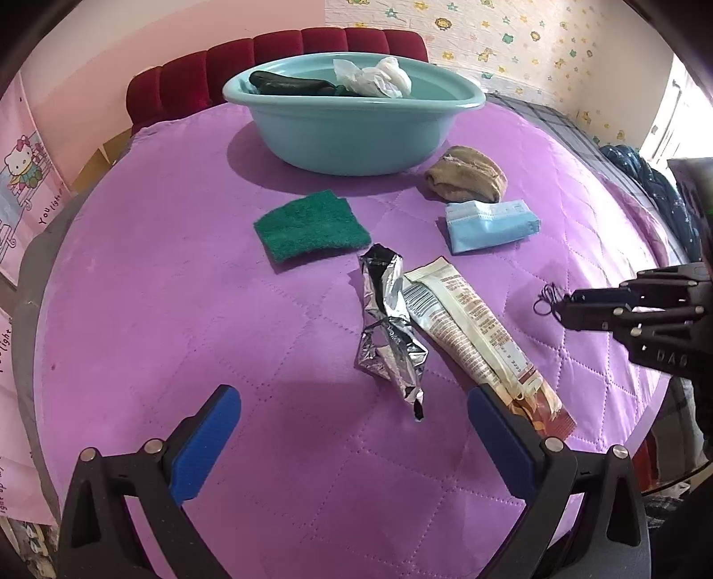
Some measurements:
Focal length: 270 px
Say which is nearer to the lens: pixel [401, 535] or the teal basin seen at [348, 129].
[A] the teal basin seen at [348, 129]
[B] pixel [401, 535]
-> B
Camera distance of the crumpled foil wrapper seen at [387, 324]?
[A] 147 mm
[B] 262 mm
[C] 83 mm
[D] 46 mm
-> A
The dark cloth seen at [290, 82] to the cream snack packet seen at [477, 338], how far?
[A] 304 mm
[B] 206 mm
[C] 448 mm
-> A
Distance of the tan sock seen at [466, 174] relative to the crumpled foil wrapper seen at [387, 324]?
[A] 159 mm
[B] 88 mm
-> A
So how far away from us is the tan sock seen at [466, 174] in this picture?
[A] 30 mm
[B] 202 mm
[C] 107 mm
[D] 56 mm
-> B
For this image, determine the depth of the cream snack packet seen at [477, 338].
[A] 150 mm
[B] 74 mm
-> A
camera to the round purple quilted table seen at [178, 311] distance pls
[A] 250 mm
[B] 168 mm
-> B
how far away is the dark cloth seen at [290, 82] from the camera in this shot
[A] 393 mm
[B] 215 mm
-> B
